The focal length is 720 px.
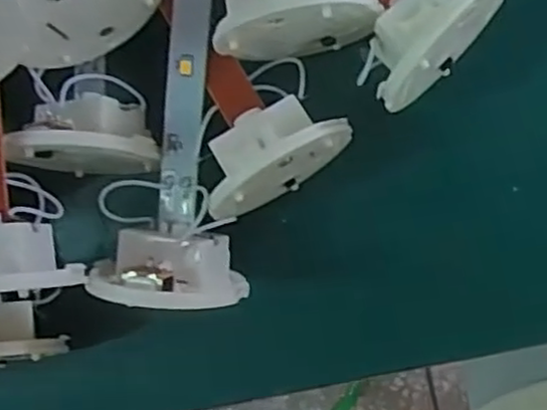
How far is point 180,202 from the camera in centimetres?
18.1

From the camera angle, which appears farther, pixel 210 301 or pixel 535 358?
pixel 535 358

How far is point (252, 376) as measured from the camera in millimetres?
195

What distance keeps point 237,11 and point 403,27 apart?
0.118 ft

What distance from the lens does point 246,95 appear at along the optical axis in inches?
6.92

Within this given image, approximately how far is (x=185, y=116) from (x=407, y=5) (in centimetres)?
5.9

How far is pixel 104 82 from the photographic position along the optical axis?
185 millimetres

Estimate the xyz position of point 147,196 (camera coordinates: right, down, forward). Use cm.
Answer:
(-3.1, -0.2, 18.1)

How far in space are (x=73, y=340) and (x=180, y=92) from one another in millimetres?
76

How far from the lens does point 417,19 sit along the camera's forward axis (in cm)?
15.2

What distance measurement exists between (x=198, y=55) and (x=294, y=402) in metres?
0.826

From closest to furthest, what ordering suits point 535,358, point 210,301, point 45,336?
point 210,301, point 45,336, point 535,358

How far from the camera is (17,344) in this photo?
18.4cm

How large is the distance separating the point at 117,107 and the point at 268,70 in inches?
1.49

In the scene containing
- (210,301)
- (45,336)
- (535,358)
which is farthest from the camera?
(535,358)

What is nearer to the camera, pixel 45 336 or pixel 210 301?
pixel 210 301

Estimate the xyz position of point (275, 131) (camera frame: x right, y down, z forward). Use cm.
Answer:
(0.1, -1.7, 16.3)

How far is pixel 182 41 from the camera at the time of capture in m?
0.178

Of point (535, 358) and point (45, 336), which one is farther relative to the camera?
point (535, 358)

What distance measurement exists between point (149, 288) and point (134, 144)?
0.114ft

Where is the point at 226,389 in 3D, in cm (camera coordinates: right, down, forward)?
(-1.2, 4.9, 19.1)

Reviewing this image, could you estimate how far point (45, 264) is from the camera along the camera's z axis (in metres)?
0.164

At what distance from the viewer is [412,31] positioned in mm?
151
